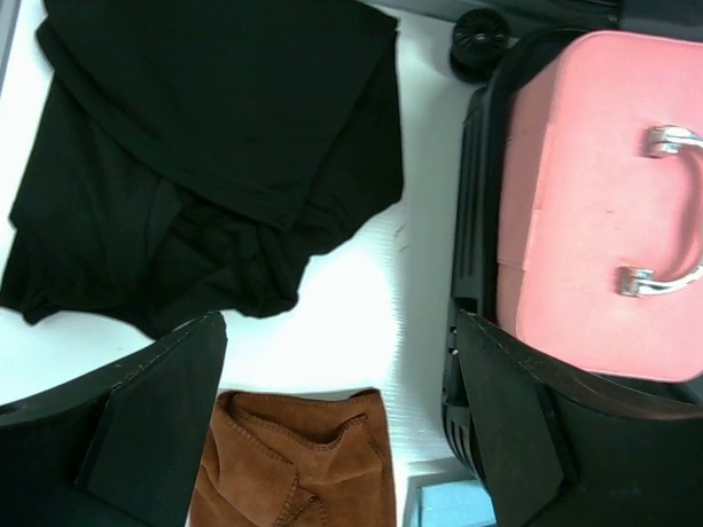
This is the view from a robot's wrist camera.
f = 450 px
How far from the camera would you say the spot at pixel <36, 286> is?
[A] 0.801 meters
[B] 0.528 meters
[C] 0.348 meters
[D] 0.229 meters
C
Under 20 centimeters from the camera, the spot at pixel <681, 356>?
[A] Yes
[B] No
B
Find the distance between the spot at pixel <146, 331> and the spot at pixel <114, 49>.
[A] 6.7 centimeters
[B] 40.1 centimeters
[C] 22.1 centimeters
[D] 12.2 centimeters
C
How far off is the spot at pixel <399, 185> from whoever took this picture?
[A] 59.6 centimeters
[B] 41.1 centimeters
B
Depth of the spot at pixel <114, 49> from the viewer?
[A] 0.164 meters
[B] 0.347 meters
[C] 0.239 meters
B
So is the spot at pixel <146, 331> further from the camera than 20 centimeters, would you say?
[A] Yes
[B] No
A
